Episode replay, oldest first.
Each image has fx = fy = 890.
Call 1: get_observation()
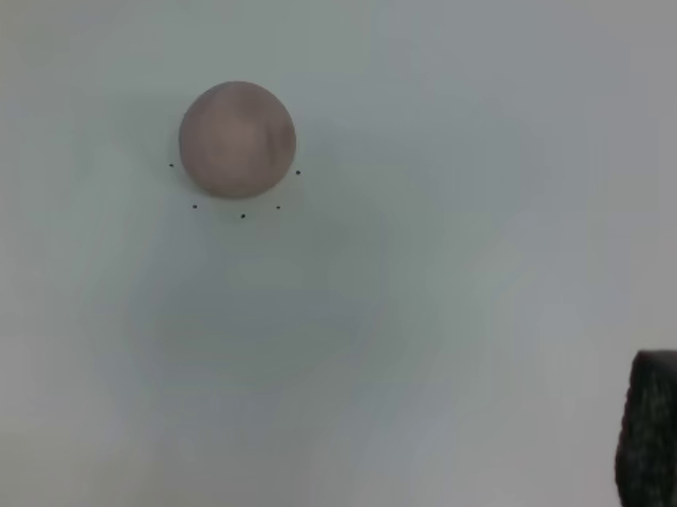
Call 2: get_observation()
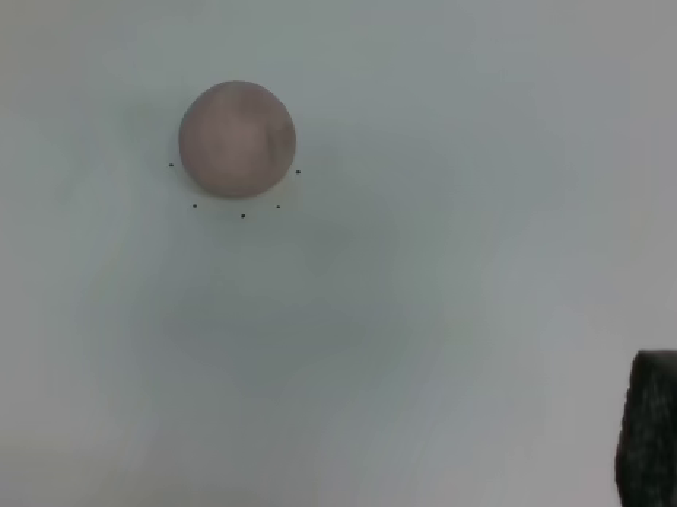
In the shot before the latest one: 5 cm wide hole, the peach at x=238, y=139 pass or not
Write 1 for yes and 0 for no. 0
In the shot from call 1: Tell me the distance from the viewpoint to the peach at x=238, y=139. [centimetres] 47.5 cm
